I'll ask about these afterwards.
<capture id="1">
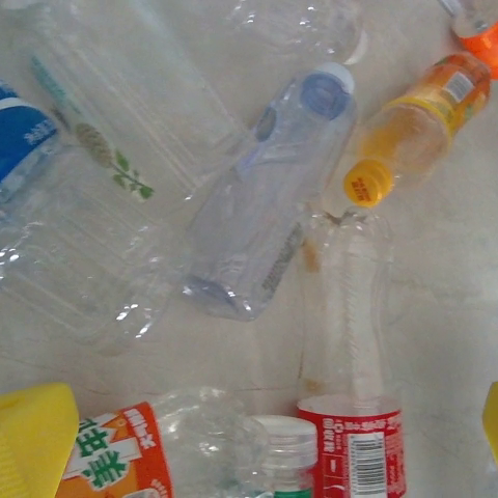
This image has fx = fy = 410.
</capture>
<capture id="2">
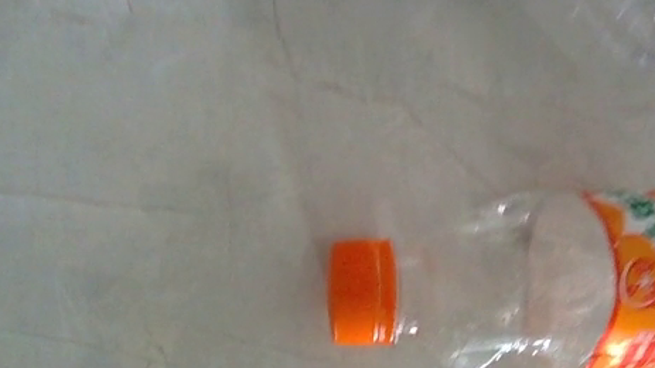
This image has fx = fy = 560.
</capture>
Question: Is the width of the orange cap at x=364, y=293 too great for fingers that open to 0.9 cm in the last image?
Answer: yes

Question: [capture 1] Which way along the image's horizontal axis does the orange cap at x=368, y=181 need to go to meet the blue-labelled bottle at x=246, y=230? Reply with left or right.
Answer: left

